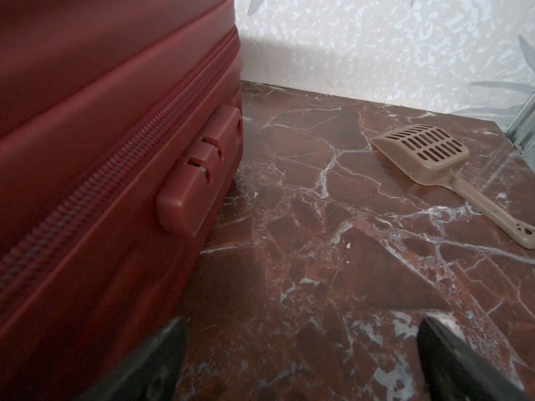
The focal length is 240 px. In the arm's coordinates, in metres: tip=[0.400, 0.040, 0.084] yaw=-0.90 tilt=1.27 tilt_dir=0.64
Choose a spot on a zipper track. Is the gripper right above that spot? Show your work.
Zipper track: at (43, 257)
Where the gripper would land: (291, 372)
Offset right in the image: about -0.077 m
Offset up in the image: about 0.003 m
Image right, in the arm's axes = (cos(yaw), sin(yaw)) = (cos(-0.90), sin(-0.90)) = (0.622, -0.783)
Image up, in the arm's axes = (-sin(yaw), cos(yaw)) = (0.783, 0.622)
Move = offset right * image right + offset up * image up = -0.077 * (0.622, -0.783) + 0.003 * (0.783, 0.622) = (-0.046, 0.062) m
Goal = tip + move = (0.400, 0.040) + (-0.046, 0.062) = (0.354, 0.102) m
Length of the move = sqrt((-0.046)^2 + 0.062^2) = 0.077 m
Lined up (within 0.02 m)? 0.077 >= 0.02, so no
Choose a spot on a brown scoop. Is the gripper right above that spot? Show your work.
Brown scoop: at (428, 155)
Where the gripper would land: (291, 372)
Offset right in the image: about 0.153 m
Offset up in the image: about 0.194 m
Image right, in the arm's axes = (cos(yaw), sin(yaw)) = (cos(-0.90), sin(-0.90)) = (0.622, -0.783)
Image up, in the arm's axes = (-sin(yaw), cos(yaw)) = (0.783, 0.622)
Move = offset right * image right + offset up * image up = 0.153 * (0.622, -0.783) + 0.194 * (0.783, 0.622) = (0.247, 0.001) m
Goal = tip + move = (0.400, 0.040) + (0.247, 0.001) = (0.647, 0.041) m
Length of the move = sqrt(0.247^2 + 0.001^2) = 0.247 m
Lined up (within 0.02 m)? 0.247 >= 0.02, so no
